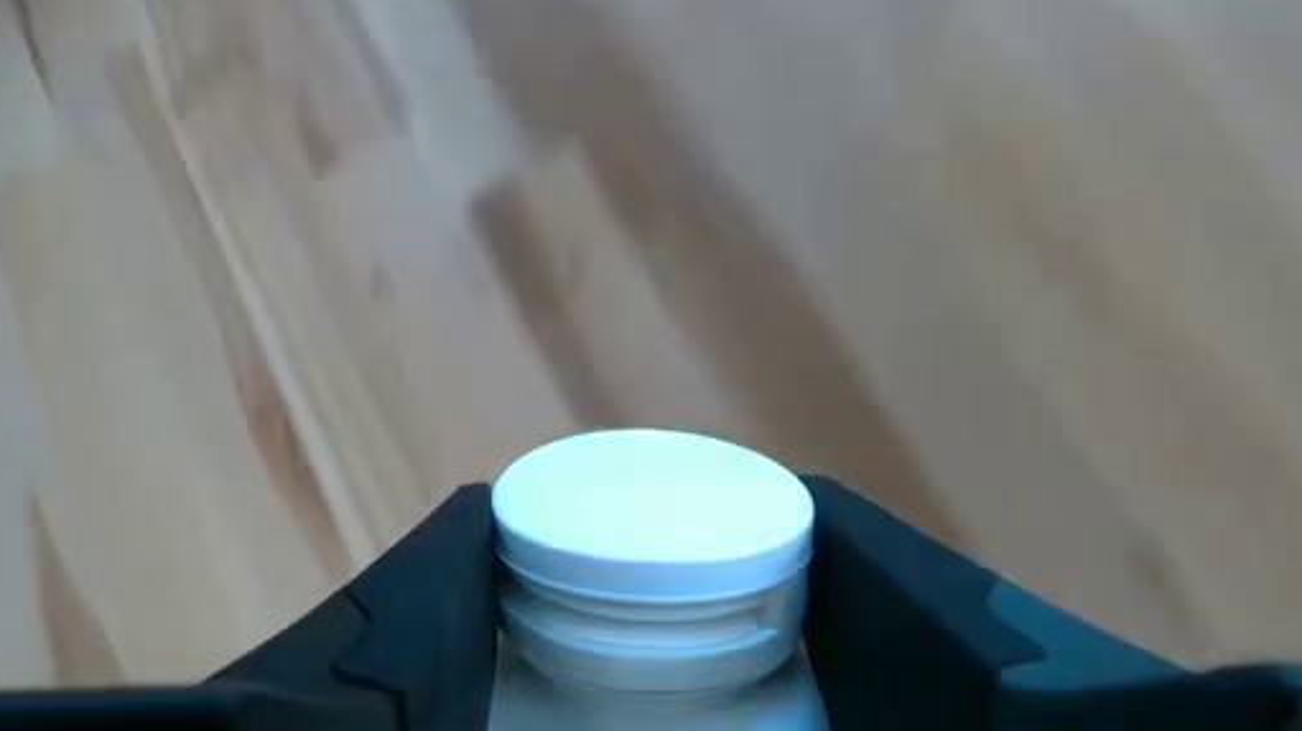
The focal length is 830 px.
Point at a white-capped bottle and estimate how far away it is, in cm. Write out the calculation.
Location: (658, 709)
Edge pixels: (505, 631), (798, 631)
Size in the image = 798 - 505 = 293 px
True size: about 3.2 cm
Depth = focal length * true size / size in the image = 830 * 3.2 / 293 = 9.1 cm
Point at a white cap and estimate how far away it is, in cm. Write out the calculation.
Location: (651, 518)
Edge pixels: (503, 560), (806, 560)
Size in the image = 806 - 503 = 303 px
True size: about 3.3 cm
Depth = focal length * true size / size in the image = 830 * 3.3 / 303 = 9.0 cm
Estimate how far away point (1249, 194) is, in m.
0.241
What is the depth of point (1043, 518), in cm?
23.8
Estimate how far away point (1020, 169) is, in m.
0.255
